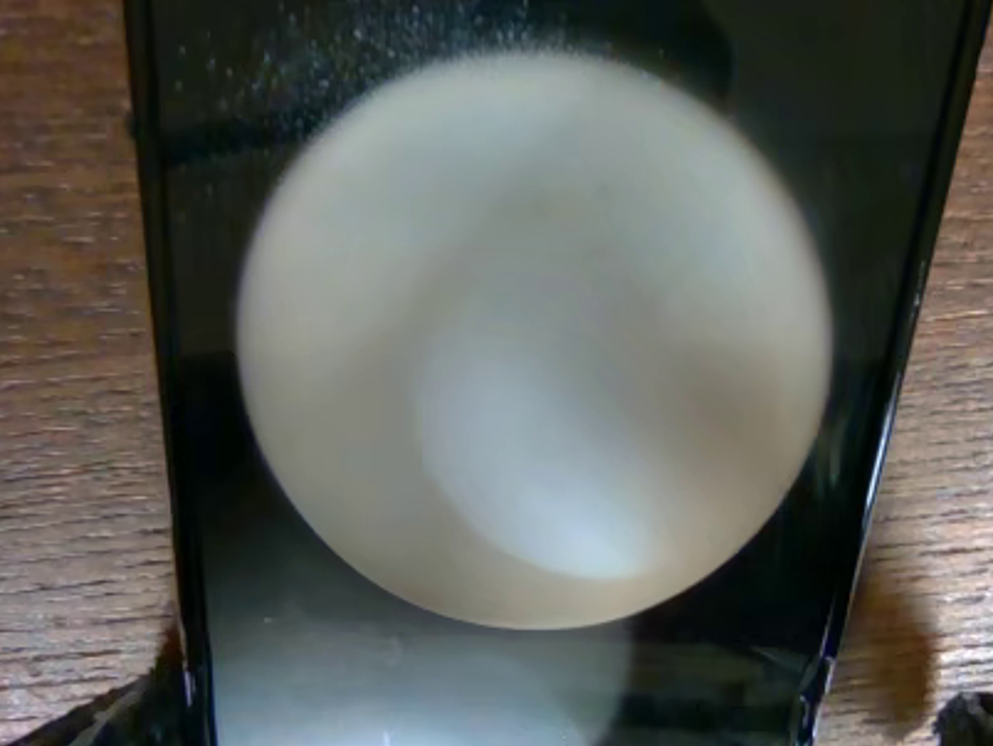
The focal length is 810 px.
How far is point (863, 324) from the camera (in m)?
0.082
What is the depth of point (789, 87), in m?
0.073
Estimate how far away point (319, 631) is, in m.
0.091
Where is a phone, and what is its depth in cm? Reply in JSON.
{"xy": [606, 742], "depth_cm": 9.9}
